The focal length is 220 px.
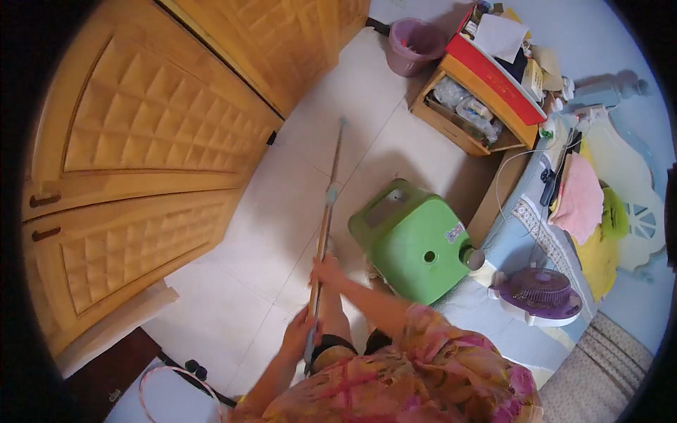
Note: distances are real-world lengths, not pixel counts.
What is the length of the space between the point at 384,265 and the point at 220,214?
0.821m

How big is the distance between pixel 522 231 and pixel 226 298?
1601mm

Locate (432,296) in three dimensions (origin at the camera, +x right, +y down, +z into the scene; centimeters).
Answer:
(27.7, 26.9, 67.0)

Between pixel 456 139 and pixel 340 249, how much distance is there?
790 millimetres

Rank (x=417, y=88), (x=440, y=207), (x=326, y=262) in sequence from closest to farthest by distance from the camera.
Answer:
(x=326, y=262), (x=440, y=207), (x=417, y=88)

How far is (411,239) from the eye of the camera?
24.80 inches

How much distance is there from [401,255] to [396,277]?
0.078 m

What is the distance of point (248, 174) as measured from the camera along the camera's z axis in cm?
93.5

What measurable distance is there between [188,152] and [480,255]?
3.008ft

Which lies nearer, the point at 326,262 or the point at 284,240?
the point at 326,262

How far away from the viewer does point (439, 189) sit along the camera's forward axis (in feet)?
3.504

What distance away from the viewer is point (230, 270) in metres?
1.076

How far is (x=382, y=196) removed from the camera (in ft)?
3.138

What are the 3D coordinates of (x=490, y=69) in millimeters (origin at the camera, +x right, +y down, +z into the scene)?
(434, -466, 450)

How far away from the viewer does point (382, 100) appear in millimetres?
994

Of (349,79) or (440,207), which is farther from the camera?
(349,79)

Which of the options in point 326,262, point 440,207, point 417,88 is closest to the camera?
point 326,262

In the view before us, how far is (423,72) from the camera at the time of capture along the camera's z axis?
84.9 centimetres

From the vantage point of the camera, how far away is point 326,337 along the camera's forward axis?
57.5cm

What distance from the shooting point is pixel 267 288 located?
113.0 centimetres

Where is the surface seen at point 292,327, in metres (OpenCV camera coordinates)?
(-0.120, 0.222, 0.387)

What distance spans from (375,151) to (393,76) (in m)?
0.441
